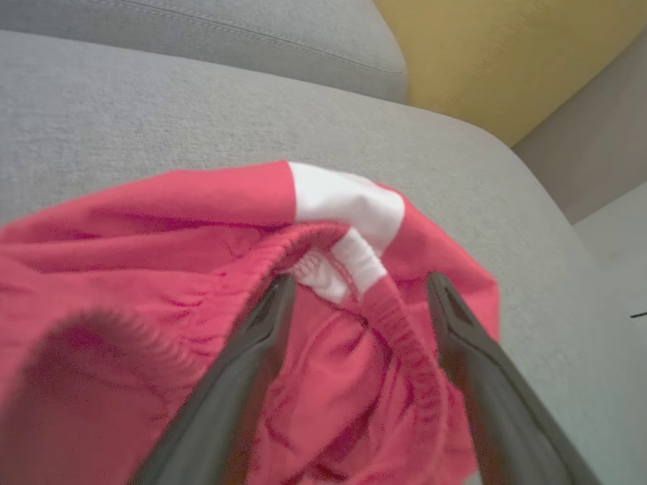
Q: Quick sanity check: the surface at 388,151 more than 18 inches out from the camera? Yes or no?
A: no
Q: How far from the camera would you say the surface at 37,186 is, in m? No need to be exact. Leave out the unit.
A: 0.14
